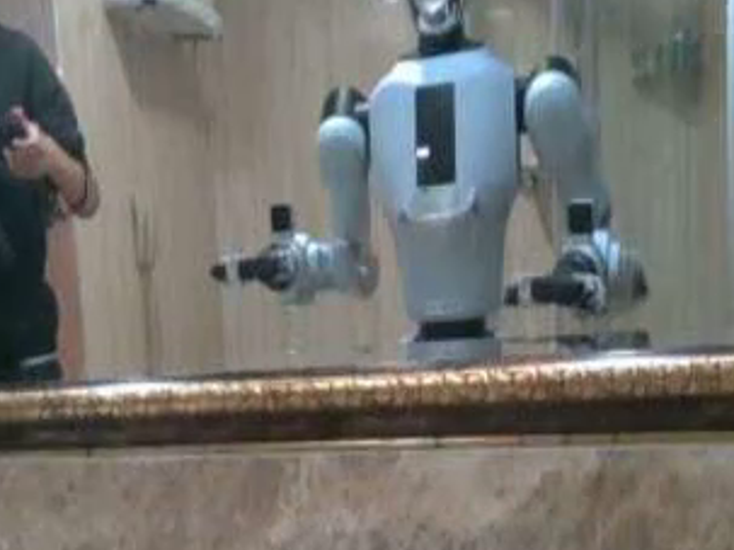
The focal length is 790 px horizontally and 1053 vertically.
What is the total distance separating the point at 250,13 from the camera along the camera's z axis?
10.004ft

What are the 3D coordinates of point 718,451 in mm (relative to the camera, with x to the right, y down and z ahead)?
(276, 105, 618)

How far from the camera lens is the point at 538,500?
653 millimetres

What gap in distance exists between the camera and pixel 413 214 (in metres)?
1.486

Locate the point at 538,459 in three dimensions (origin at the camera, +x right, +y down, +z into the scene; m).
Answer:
(0.142, 0.116, 0.653)

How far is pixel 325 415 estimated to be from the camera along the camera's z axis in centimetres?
69.0

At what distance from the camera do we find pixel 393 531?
0.686 m

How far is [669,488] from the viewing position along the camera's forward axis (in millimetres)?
627

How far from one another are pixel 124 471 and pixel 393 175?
33.45 inches

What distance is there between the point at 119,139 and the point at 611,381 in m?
2.205

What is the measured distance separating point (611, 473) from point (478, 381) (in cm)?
12.2

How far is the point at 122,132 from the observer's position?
8.456ft

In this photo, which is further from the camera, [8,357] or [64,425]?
[8,357]

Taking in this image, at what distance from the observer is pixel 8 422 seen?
0.772 meters

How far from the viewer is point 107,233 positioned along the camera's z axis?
245.9cm

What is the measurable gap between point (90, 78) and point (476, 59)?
1403mm

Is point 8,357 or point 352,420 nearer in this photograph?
point 352,420

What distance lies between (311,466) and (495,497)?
0.165 meters

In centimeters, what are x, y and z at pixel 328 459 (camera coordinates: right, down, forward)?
(-3.6, 12.4, 69.9)

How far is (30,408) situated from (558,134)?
99.9cm
